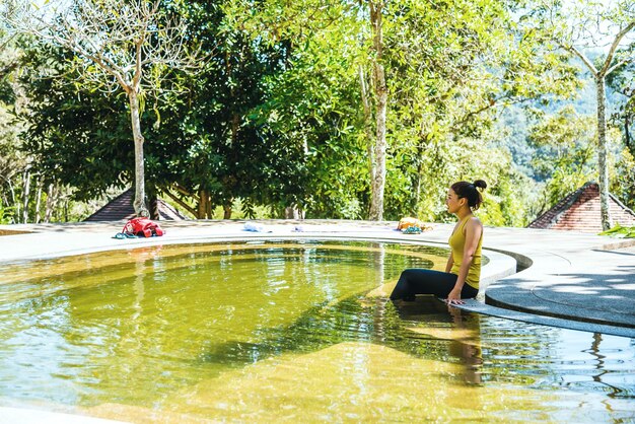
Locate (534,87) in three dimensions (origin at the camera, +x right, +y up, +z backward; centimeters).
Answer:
(719, 412, -2138)

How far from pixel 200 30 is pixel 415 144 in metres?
10.4

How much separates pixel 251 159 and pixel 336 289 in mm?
16964

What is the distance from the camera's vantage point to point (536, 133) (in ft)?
144

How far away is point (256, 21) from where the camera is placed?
19188 millimetres

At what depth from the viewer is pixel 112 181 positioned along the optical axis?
77.5 feet

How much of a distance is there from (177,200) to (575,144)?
1136 inches

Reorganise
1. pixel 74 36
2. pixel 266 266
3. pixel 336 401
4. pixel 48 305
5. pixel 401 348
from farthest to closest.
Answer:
1. pixel 74 36
2. pixel 266 266
3. pixel 48 305
4. pixel 401 348
5. pixel 336 401

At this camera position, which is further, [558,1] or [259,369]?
[558,1]

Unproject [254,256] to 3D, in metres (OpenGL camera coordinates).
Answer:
(-1.06, -0.74, -10.77)

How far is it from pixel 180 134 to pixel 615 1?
15.3 meters

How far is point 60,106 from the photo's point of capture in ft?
76.9

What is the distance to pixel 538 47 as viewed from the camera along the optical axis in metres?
22.5

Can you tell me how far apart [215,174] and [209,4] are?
20.7 ft

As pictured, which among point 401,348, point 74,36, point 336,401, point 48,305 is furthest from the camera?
point 74,36

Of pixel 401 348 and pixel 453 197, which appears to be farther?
pixel 453 197

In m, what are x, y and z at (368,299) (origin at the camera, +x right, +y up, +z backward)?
(0.54, -0.93, -6.84)

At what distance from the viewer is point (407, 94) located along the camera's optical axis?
2286 centimetres

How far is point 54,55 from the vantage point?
23484 millimetres

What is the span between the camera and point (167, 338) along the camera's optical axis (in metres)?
5.03

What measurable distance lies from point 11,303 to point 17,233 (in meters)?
9.00

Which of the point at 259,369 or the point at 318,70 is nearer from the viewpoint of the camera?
the point at 259,369

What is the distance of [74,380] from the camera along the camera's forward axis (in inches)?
152
